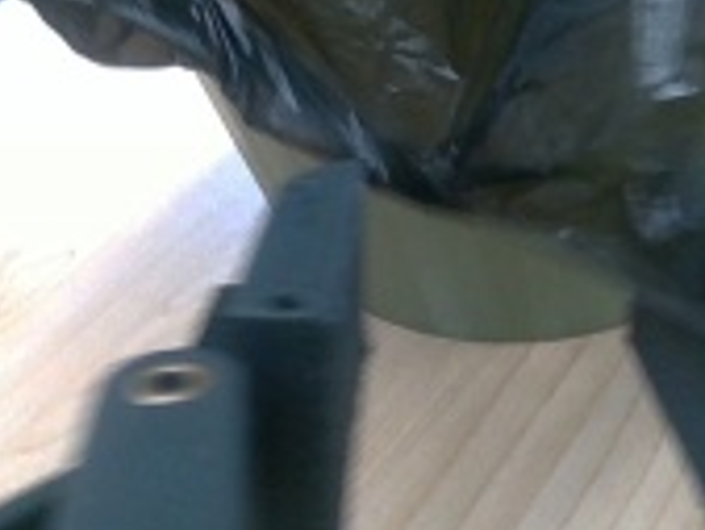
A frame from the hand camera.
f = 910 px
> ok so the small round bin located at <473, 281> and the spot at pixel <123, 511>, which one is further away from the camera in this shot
the small round bin located at <473, 281>
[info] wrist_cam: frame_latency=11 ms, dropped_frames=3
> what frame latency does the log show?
the log shows a frame latency of 11 ms.
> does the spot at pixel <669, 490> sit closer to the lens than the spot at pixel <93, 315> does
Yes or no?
yes
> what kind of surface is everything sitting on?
a light wood-grain surface
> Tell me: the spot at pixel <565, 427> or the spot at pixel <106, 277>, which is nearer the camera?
the spot at pixel <565, 427>
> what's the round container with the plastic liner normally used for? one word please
trash
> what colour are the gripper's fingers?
dark grey or black
